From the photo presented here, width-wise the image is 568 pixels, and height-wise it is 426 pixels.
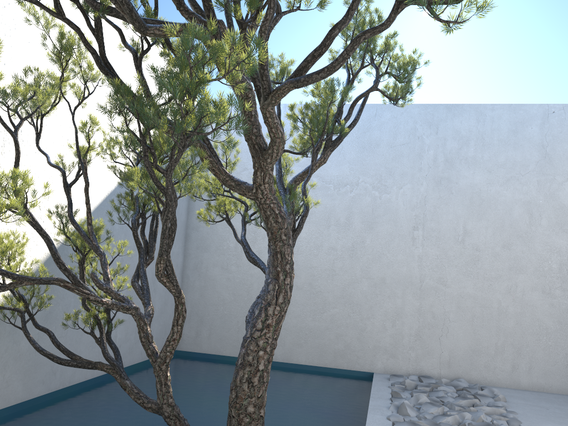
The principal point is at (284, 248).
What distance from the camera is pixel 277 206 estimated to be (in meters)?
2.28

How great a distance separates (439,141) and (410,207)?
72 centimetres

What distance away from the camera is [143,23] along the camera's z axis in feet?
5.41

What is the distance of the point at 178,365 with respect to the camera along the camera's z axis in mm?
4809

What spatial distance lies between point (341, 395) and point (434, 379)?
3.99 ft

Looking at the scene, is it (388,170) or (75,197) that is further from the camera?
(388,170)

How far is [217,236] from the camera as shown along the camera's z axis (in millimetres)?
5371

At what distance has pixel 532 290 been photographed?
4.68m

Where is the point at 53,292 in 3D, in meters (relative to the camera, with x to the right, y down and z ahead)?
(-1.58, 0.30, 3.35)

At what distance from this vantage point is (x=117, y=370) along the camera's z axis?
2467mm

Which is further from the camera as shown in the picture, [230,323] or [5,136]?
[230,323]

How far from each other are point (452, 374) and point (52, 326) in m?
3.59

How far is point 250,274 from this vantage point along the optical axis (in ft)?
17.3

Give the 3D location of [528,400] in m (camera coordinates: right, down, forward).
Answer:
(2.10, 1.31, 4.23)

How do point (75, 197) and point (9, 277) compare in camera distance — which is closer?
point (9, 277)

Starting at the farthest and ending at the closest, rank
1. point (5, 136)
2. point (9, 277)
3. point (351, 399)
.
point (351, 399) > point (5, 136) > point (9, 277)

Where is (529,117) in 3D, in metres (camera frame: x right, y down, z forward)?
(2.39, -1.28, 4.77)

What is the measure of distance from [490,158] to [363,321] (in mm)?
2037

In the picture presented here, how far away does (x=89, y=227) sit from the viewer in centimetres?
242

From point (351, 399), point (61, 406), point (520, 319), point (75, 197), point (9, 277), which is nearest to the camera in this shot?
point (9, 277)

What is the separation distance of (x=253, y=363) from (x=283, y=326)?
3.08 metres

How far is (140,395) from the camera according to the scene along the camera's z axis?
7.92 feet

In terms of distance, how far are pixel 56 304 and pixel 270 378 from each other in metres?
2.02
